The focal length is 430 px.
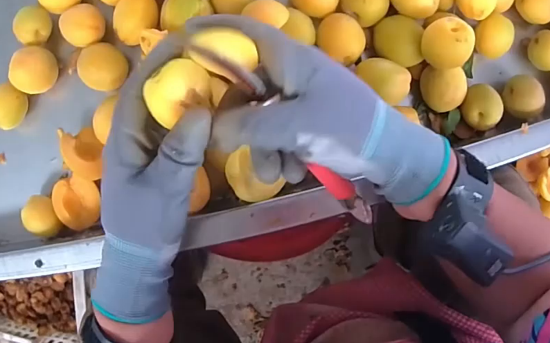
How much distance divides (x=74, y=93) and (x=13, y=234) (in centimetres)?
16.6

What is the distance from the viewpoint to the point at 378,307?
0.445 meters

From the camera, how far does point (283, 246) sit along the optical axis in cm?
53.7

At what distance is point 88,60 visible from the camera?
0.350 metres

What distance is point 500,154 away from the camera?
0.347 m

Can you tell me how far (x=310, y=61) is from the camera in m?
0.245

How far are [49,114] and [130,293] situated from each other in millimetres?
230

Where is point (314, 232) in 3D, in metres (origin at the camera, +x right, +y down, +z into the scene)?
(0.049, 0.077, 0.530)

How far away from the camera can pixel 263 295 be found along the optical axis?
798 mm

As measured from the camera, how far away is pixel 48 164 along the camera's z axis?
1.264ft

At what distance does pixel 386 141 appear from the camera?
24.9cm

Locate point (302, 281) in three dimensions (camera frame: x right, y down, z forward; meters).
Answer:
(0.052, 0.212, 0.796)

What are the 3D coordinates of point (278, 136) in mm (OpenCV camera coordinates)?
(2, -20, 245)

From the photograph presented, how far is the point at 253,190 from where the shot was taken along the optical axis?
0.346 m
